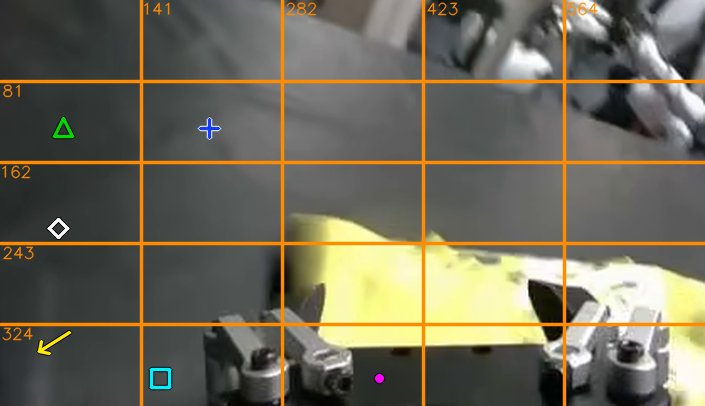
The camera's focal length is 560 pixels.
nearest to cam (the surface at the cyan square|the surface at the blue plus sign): the surface at the cyan square
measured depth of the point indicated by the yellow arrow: 0.233 m
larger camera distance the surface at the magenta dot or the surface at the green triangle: the surface at the green triangle
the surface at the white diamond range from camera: 0.283 m
